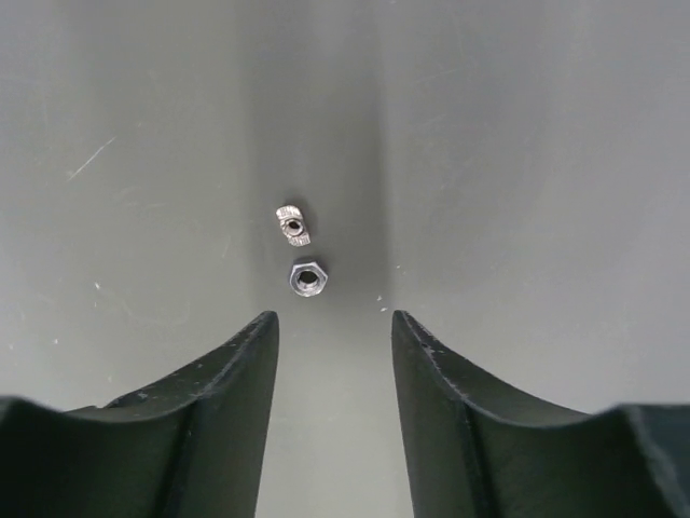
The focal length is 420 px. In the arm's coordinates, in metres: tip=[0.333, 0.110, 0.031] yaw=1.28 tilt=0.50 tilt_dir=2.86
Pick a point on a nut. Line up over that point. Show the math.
Nut: pixel (307, 275)
Going straight down, the gripper lands at: (334, 298)
Error right in the image ≈ -0.010 m
Error up in the image ≈ 0.010 m
Image right, in the arm's axes = (cos(yaw), sin(yaw)) = (cos(1.28), sin(1.28)) = (0.287, 0.958)
Image up, in the arm's axes = (-sin(yaw), cos(yaw)) = (-0.958, 0.287)
Move = error right * image right + error up * image up = -0.010 * (0.287, 0.958) + 0.010 * (-0.958, 0.287) = (-0.012, -0.007) m
Goal = tip + move = (0.333, 0.110) + (-0.012, -0.007) = (0.321, 0.103) m
Length of the move = sqrt((-0.012)^2 + (-0.007)^2) = 0.014 m
Lined up before the move (within 0.02 m)? 0.014 < 0.02, so yes
